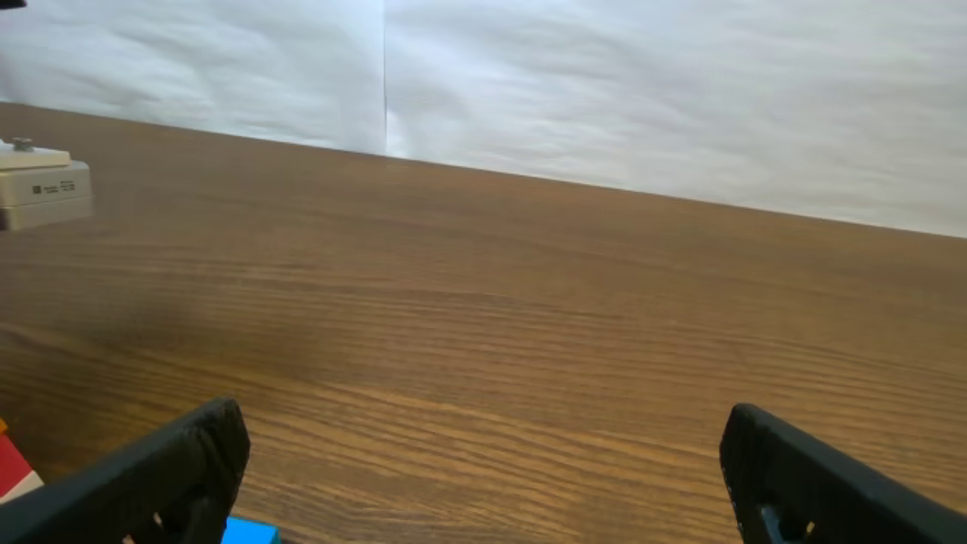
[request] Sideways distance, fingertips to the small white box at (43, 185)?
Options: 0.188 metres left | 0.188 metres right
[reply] 0.188 metres left
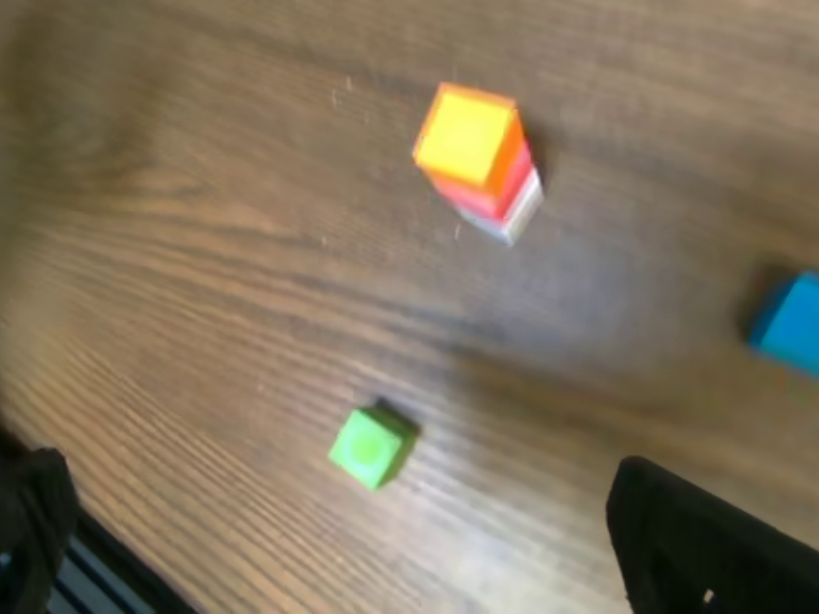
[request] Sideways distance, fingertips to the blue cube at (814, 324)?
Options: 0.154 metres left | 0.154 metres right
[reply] 0.154 metres right
